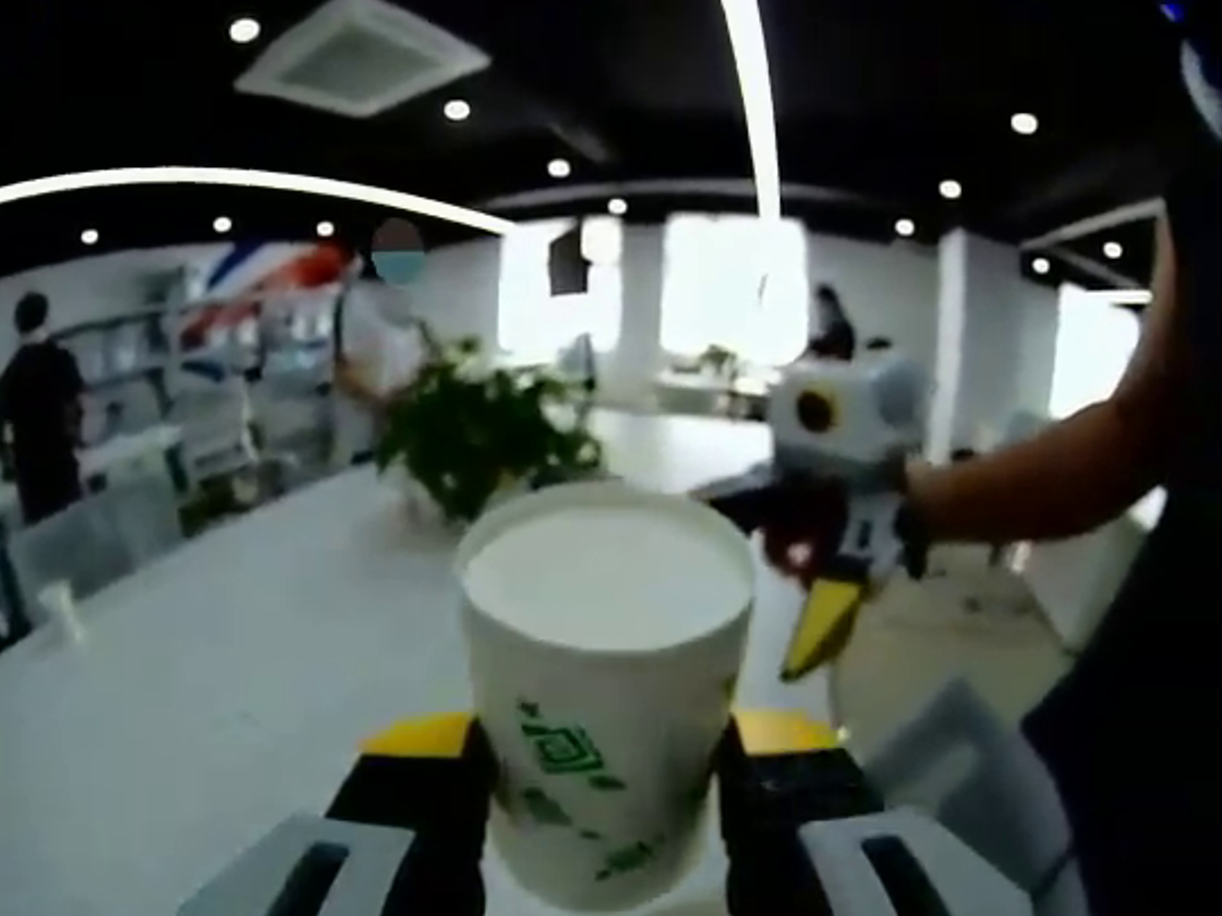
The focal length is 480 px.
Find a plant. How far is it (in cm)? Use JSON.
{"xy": [477, 431], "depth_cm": 72.8}
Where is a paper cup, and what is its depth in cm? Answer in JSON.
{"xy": [608, 590], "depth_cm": 8.0}
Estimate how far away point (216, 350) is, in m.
3.609
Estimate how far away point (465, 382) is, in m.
0.807
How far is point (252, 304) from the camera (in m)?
3.885
